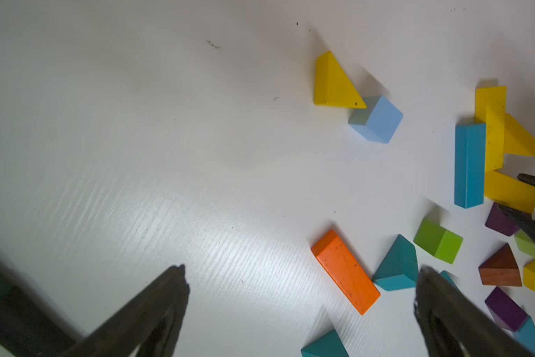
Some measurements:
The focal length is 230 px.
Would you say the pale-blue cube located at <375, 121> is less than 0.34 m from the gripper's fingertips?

yep

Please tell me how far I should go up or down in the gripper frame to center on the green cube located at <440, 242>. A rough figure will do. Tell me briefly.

Go 0.11 m down.

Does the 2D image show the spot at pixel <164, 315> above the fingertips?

Nope.

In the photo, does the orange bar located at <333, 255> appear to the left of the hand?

nope

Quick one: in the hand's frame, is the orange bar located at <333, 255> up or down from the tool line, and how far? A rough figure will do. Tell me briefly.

Move 0.10 m down.

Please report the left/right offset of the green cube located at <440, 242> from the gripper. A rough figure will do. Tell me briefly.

Roughly 0.15 m right for the green cube located at <440, 242>.

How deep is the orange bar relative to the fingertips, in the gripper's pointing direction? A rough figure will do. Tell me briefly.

About 0.09 m along the axis.

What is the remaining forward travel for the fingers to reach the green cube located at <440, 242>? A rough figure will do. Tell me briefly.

I'd say 0.11 m.

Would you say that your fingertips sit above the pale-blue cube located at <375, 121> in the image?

Nope.

